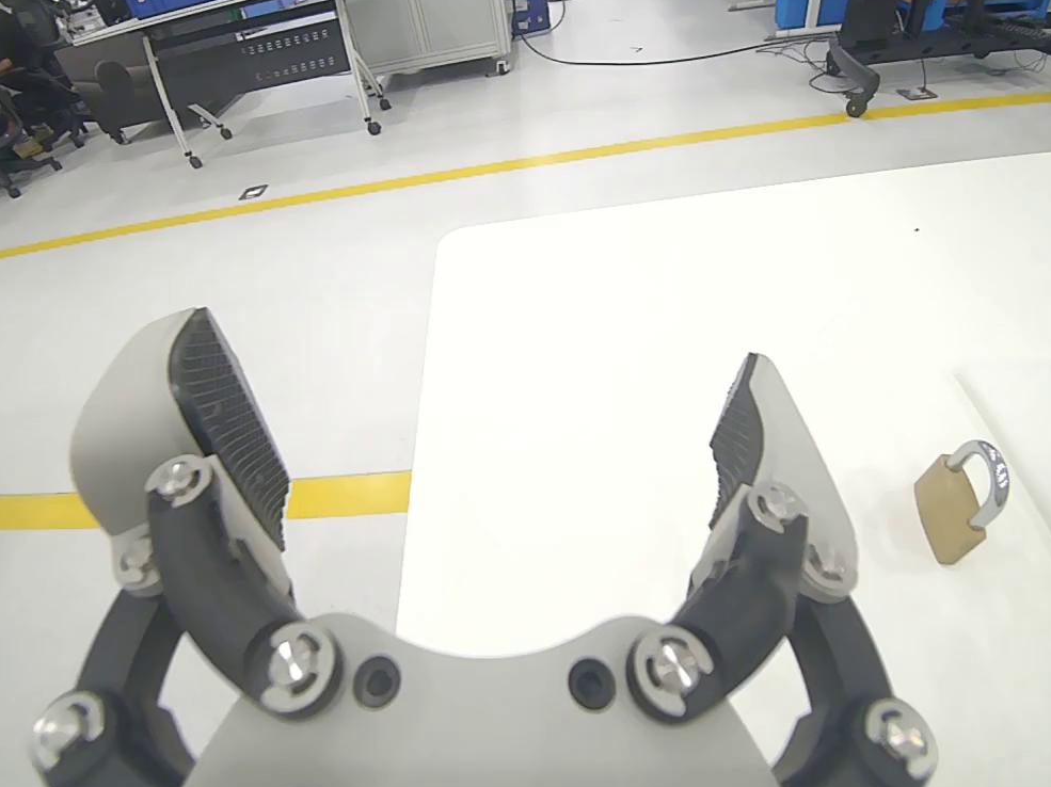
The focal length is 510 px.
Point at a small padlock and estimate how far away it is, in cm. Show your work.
Location: (951, 514)
Endpoints: (942, 454), (984, 538)
Size in the image = √((984 − 942)² + (538 − 454)²) = 94 px
True size ≈ 4.1 cm
Depth = focal length × true size ÷ size in the image = 510 × 4.1 ÷ 94 = 22.2 cm
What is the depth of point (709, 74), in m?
2.374
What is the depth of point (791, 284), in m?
0.385
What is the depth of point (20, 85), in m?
2.880
